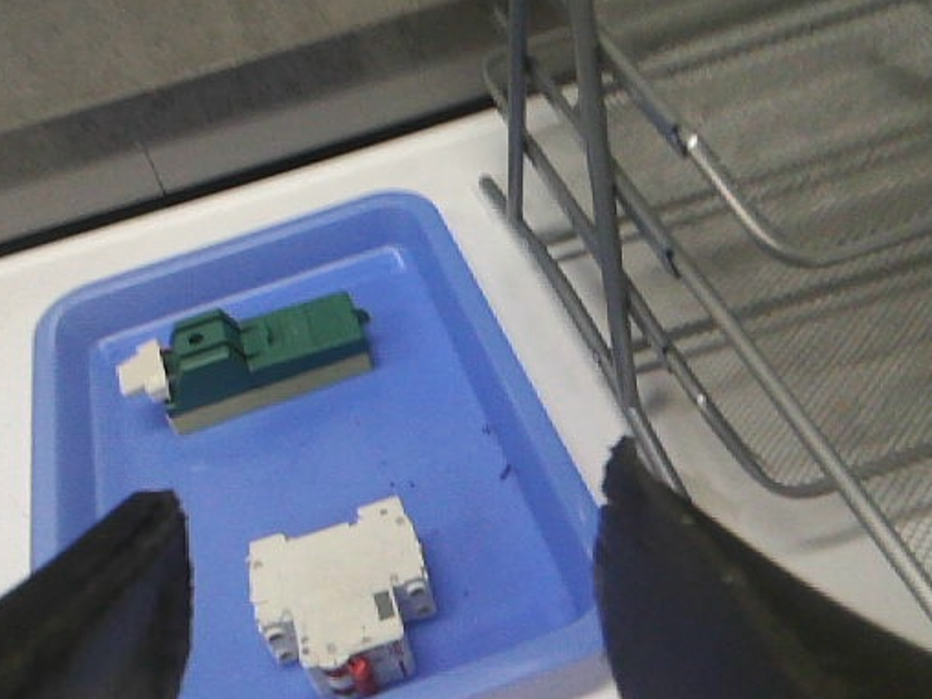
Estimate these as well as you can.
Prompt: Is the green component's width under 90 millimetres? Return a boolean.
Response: True

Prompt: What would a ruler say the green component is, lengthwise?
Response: 115 millimetres

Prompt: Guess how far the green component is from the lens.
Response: 488 millimetres

